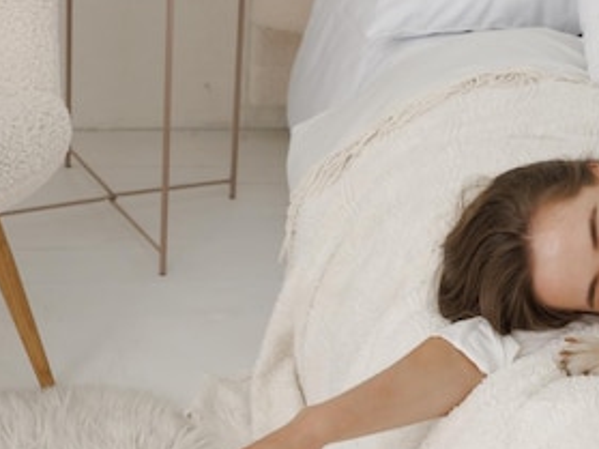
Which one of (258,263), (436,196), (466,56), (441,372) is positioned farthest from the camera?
(258,263)

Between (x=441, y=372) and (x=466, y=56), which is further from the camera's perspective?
(x=466, y=56)

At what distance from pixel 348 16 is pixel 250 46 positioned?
1.69 ft

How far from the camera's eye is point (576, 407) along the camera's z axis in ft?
4.62

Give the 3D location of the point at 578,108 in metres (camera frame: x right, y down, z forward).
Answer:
(0.37, -0.16, 2.02)

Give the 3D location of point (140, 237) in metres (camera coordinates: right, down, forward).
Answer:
(-0.28, 0.02, 2.75)

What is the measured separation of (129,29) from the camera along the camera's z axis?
302 cm

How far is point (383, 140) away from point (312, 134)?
0.30 m

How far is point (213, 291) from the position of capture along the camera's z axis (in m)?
2.58

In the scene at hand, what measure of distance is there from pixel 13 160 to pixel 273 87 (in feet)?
3.43

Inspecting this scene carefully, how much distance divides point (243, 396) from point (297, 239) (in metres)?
0.25

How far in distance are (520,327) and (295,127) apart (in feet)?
2.97

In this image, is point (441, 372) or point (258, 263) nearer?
point (441, 372)

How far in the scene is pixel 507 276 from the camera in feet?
5.34

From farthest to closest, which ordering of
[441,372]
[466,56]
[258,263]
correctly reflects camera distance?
[258,263]
[466,56]
[441,372]

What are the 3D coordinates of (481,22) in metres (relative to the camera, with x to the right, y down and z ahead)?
(0.28, -0.31, 2.34)

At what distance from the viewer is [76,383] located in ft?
7.56

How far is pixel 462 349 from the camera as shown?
1.56m

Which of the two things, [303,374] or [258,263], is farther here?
[258,263]

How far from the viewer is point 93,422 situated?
219 cm

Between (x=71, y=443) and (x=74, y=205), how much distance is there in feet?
2.52

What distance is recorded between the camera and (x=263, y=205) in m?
2.88

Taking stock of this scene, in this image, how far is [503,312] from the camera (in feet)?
5.34
